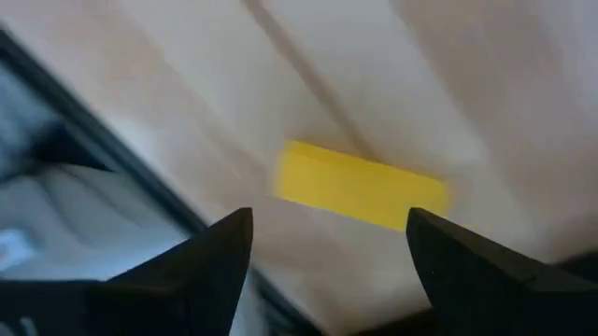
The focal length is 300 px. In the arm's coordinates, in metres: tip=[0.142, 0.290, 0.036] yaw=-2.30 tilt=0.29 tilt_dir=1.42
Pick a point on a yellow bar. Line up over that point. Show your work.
Yellow bar: at (360, 190)
Where the gripper would land: (344, 172)
Gap right in the image ≈ 0.009 m
Gap up in the image ≈ -0.010 m
Image right, in the arm's axes = (cos(yaw), sin(yaw)) = (cos(-2.30), sin(-2.30)) = (-0.666, -0.746)
Image up, in the arm's axes = (-sin(yaw), cos(yaw)) = (0.746, -0.666)
Move = gap right · image right + gap up · image up = 0.009 · (-0.666, -0.746) + (-0.010) · (0.746, -0.666) = (-0.013, 0.000) m
Goal = tip + move = (0.142, 0.290) + (-0.013, 0.000) = (0.129, 0.290) m
Length of the move = √((-0.013)² + 0.000²) = 0.013 m
Already lined up (within 0.02 m)? 0.013 < 0.02, so yes
